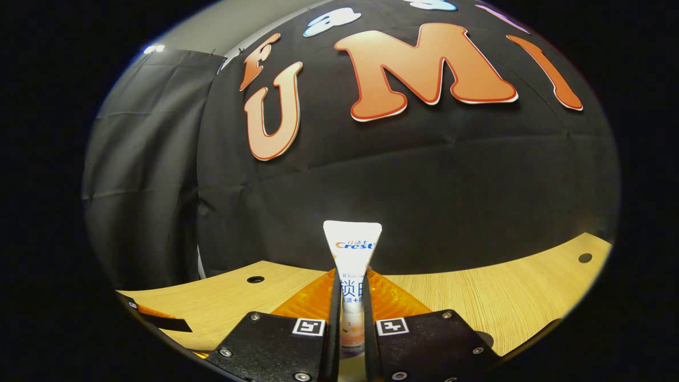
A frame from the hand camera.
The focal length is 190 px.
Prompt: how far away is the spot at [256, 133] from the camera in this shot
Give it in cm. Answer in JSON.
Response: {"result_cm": 50.7}

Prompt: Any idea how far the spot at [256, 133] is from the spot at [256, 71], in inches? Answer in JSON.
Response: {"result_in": 13.0}

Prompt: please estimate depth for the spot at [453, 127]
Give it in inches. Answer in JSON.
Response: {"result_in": 9.9}

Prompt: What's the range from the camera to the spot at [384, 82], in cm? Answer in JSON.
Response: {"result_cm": 29.4}

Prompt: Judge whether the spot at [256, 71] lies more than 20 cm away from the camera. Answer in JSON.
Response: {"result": true}

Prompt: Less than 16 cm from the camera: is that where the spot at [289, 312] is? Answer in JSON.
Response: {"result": true}

